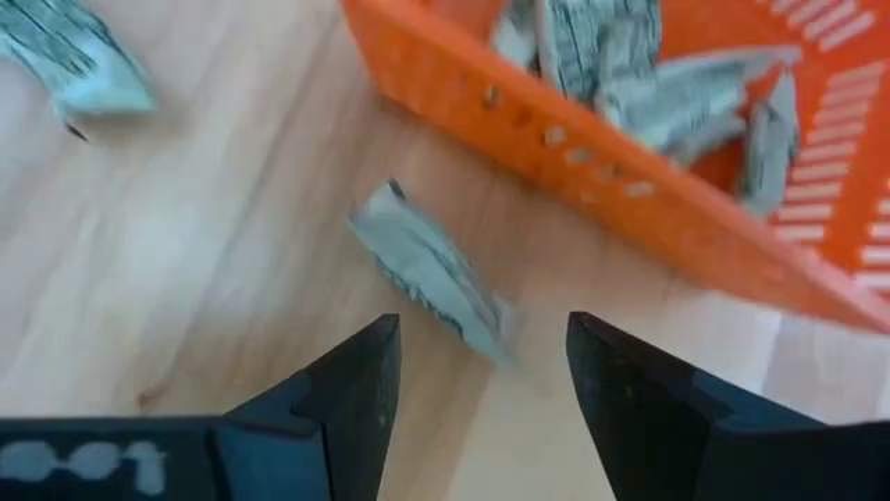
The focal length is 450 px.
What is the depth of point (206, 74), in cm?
11.5
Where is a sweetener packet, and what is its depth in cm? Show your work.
Pixel: (422, 262)
Opposite edges: (367, 201), (510, 360)
Size in pixels = √((510 - 367)² + (360 - 201)²) = 214 px
Physical size ≈ 5.9 cm
Depth = focal length · physical size / size in pixels = 450 · 5.9 / 214 = 12.4 cm
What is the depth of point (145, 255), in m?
0.109
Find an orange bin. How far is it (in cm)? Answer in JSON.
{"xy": [801, 262], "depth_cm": 8.0}
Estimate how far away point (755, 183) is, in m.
0.126
